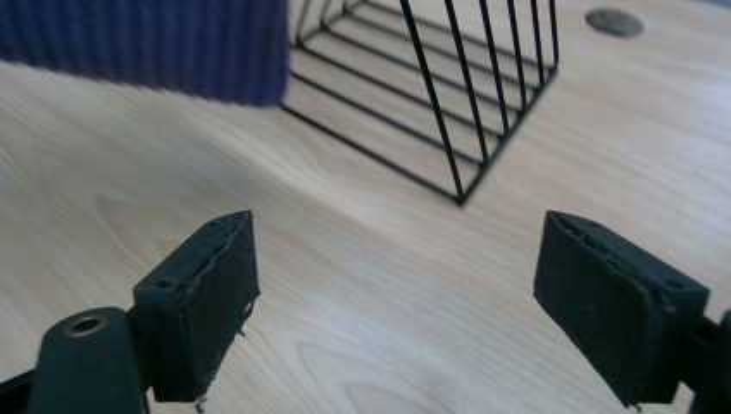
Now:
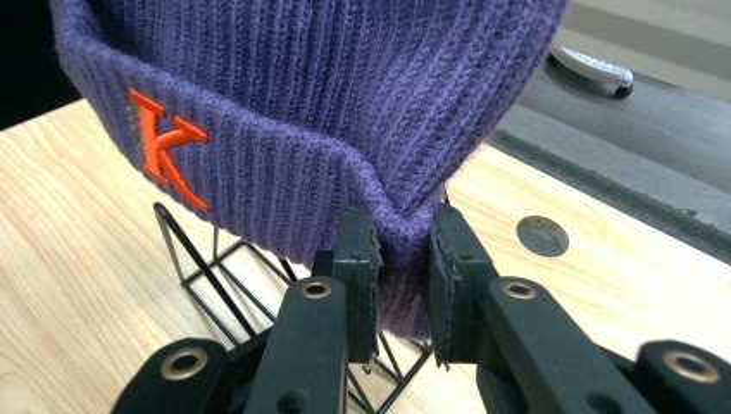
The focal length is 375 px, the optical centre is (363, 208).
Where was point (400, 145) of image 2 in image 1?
out of view
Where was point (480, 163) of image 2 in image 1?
out of view
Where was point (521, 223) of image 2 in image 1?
[588, 13]
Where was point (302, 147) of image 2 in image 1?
out of view
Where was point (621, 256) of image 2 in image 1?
[702, 31]
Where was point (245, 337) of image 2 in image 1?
[321, 118]
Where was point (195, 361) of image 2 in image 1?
on the gripper
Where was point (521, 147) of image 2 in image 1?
hidden
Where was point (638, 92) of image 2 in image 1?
out of view
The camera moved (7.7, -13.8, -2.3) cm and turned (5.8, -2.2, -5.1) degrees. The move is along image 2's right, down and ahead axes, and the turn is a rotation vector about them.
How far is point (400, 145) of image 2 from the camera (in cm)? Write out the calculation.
Match in image 1: out of view, so can't triangulate
Depth ≈ 8.3 cm
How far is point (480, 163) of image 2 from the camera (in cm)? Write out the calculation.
Match in image 1: out of view, so can't triangulate
Depth ≈ 42.4 cm
